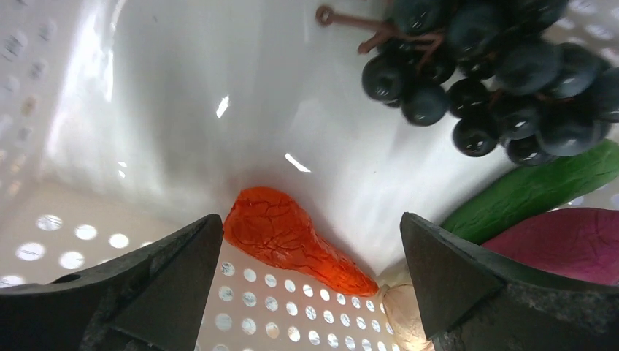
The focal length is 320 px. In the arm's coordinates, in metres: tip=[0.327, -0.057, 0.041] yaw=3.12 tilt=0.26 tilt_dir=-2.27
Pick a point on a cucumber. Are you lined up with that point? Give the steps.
Cucumber: at (533, 189)
Where the gripper would land: (301, 174)
Error right in the image ~ 0.136 m
Error up in the image ~ -0.014 m
Image right, in the arm's axes = (cos(yaw), sin(yaw)) = (cos(3.12), sin(3.12)) = (-1.000, 0.022)
Image up, in the arm's axes = (-sin(yaw), cos(yaw)) = (-0.022, -1.000)
Move = error right * image right + error up * image up = 0.136 * (-1.000, 0.022) + (-0.014) * (-0.022, -1.000) = (-0.136, 0.017) m
Target = tip + move = (0.327, -0.057) + (-0.136, 0.017) = (0.191, -0.040) m
Distance to move = sqrt((-0.136)**2 + 0.017**2) = 0.137 m
Lined up (within 0.02 m)? 0.137 >= 0.02, so no
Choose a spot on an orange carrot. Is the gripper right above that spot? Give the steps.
Orange carrot: at (269, 230)
Where the gripper would land: (301, 174)
Error right in the image ~ -0.020 m
Error up in the image ~ -0.015 m
Image right, in the arm's axes = (cos(yaw), sin(yaw)) = (cos(3.12), sin(3.12)) = (-1.000, 0.022)
Image up, in the arm's axes = (-sin(yaw), cos(yaw)) = (-0.022, -1.000)
Move = error right * image right + error up * image up = -0.020 * (-1.000, 0.022) + (-0.015) * (-0.022, -1.000) = (0.020, 0.015) m
Target = tip + move = (0.327, -0.057) + (0.020, 0.015) = (0.347, -0.042) m
Distance to move = sqrt(0.020**2 + 0.015**2) = 0.025 m
Lined up (within 0.02 m)? 0.025 >= 0.02, so no
